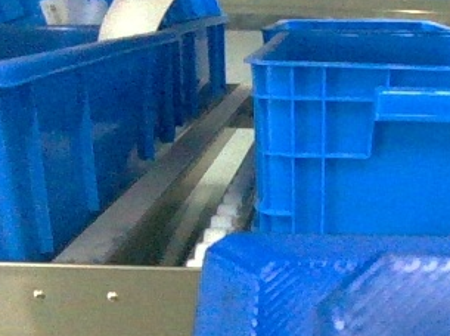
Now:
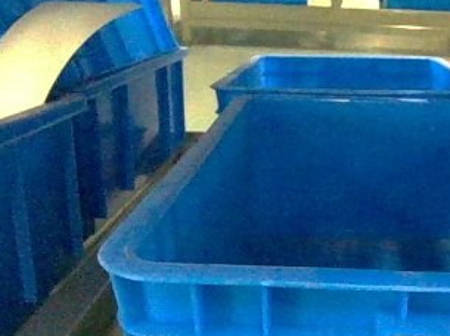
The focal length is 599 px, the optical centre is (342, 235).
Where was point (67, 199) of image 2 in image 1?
[165, 101]
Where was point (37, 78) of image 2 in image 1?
[149, 16]
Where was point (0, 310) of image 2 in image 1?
[136, 158]
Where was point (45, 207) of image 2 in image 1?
[155, 101]
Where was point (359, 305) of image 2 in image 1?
[367, 80]
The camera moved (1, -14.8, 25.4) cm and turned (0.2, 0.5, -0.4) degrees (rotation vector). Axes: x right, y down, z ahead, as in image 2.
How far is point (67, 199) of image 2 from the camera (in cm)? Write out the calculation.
Same point in image 1: (165, 101)
Lens distortion: small
With the camera's turn undone = (165, 101) rotated by (-0.2, -0.5, 0.4) degrees = (160, 102)
Parallax in y = 102 - 199 = -97 px
Pixels from centre = 102 - 235 = -133 px
Depth = (focal length * move down - pixels from centre * move ahead) / parallax = (599 * (-14.8) - (-133) * 25.4) / (-97) = (-8865.2 - (-3378.2)) / (-97) = -5487 / (-97) = 56.6 cm
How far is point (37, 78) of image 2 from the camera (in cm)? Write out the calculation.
Same point in image 1: (149, 16)
Lens distortion: small
With the camera's turn undone = (149, 16) rotated by (-0.2, -0.5, 0.4) degrees = (145, 16)
Parallax in x = 145 - 37 = 108 px
Pixels from centre = 145 - 342 = -197 px
Depth = (focal length * move right - pixels from centre * move ahead) / parallax = (599 * 1 - (-197) * 25.4) / 108 = (599 - (-5003.8)) / 108 = 5602.8 / 108 = 51.9 cm
